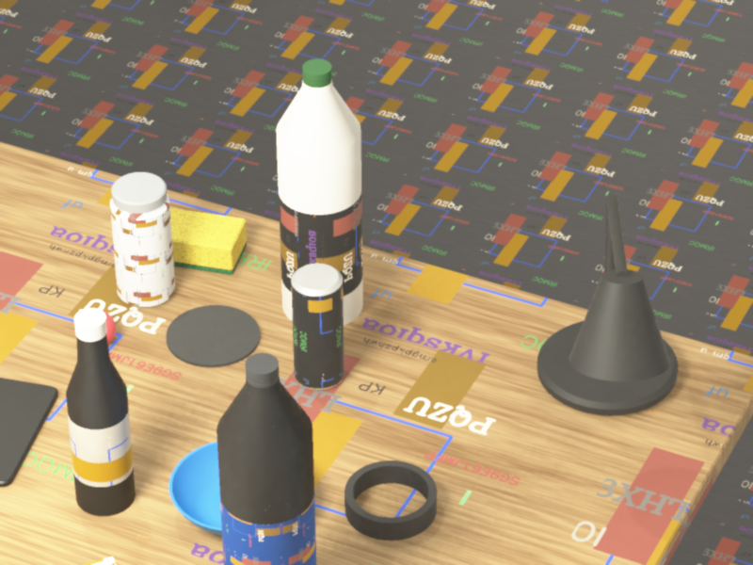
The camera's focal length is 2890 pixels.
the point at (x=266, y=546) ↔ the jar near (x=142, y=239) distance: 0.53 m
sensor-to-bottle near (x=266, y=473) distance: 2.62 m
camera range to the jar near (x=142, y=239): 3.09 m
the sponge near (x=207, y=241) observed depth: 3.19 m
